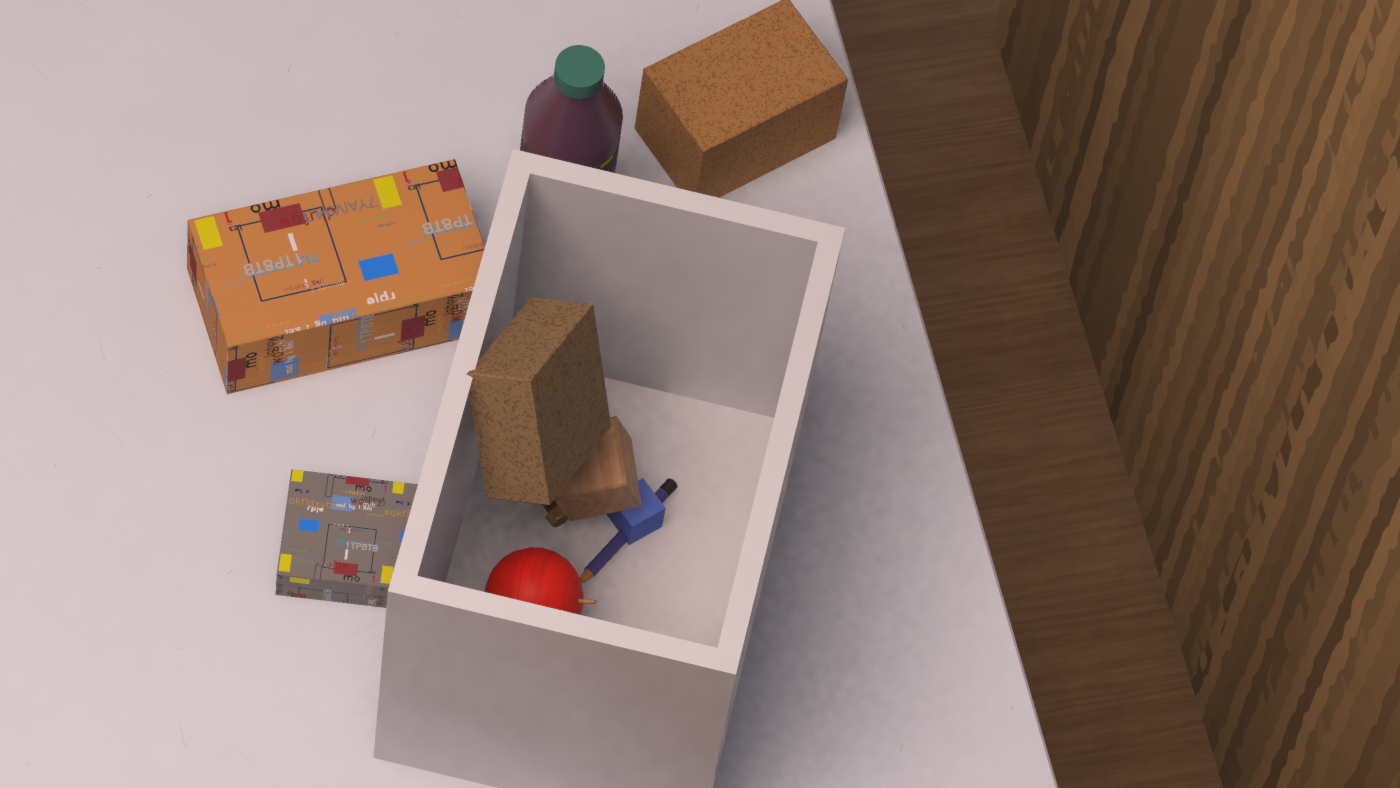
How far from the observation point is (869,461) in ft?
11.151

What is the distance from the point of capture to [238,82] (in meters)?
3.491

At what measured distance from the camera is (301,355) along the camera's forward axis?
336.7 cm

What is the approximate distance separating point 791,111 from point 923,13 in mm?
1149

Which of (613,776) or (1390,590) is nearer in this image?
(613,776)

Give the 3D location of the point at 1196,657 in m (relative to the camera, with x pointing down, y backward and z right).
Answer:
(0.204, -4.266, 0.384)

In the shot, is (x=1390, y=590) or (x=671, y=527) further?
(x=1390, y=590)

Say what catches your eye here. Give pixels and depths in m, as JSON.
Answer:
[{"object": "box", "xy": [539, 401], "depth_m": 3.150}]

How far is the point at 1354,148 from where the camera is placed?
3678mm

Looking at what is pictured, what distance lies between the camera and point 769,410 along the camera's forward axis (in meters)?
3.398

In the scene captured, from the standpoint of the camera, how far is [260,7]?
3.519 m

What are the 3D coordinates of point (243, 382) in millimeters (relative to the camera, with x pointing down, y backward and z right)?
(-7, -3374, -279)

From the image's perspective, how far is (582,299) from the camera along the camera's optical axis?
3332 mm

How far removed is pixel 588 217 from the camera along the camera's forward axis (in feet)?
10.657

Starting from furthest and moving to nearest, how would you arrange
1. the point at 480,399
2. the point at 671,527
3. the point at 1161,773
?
1. the point at 1161,773
2. the point at 671,527
3. the point at 480,399

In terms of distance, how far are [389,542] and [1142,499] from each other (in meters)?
1.167

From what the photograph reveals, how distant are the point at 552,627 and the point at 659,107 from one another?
481 mm

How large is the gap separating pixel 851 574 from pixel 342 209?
15.12 inches
